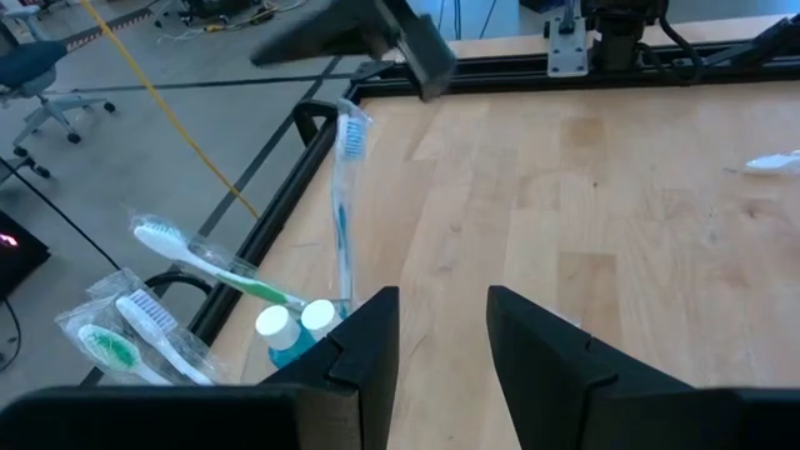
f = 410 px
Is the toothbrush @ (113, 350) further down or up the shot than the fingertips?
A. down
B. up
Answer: A
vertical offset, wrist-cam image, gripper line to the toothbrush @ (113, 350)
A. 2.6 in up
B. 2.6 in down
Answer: B
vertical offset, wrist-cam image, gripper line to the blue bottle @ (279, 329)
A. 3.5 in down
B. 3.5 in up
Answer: A
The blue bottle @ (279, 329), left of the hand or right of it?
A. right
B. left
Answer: B
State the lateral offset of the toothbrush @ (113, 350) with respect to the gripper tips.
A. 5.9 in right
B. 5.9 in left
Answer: B
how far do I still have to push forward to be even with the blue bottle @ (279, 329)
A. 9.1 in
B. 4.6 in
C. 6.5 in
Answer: B
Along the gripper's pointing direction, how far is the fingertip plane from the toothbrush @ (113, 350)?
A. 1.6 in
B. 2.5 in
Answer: B
